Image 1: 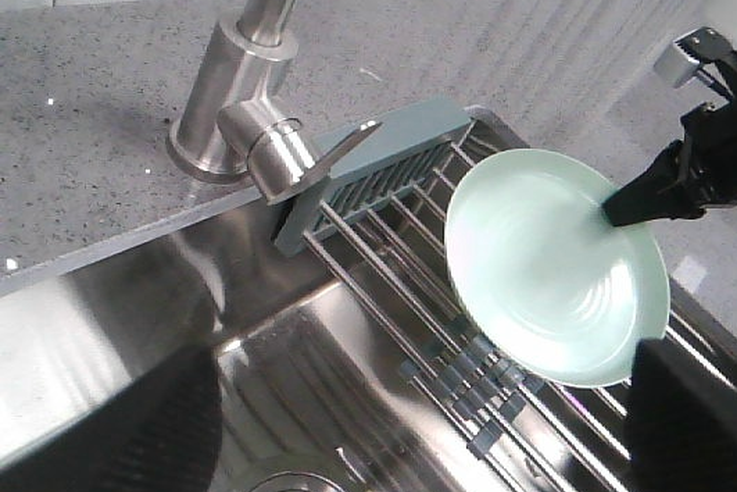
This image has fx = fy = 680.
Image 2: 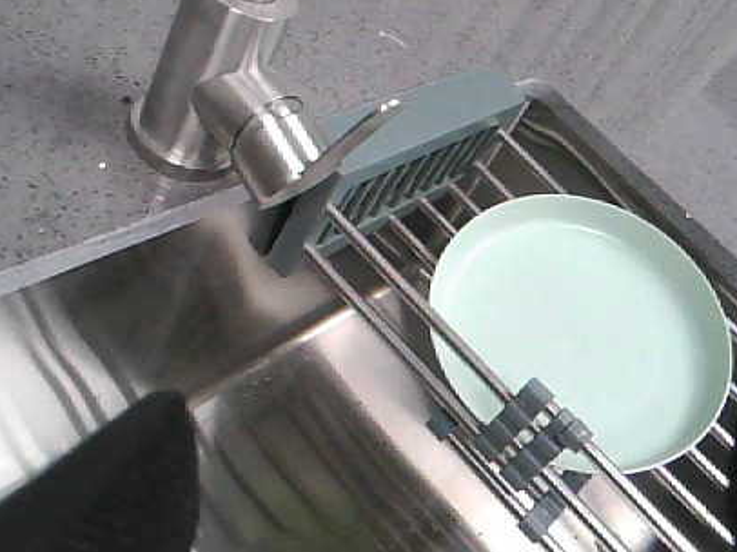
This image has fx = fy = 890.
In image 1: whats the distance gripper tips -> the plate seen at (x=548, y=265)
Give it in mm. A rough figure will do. 376 millimeters.
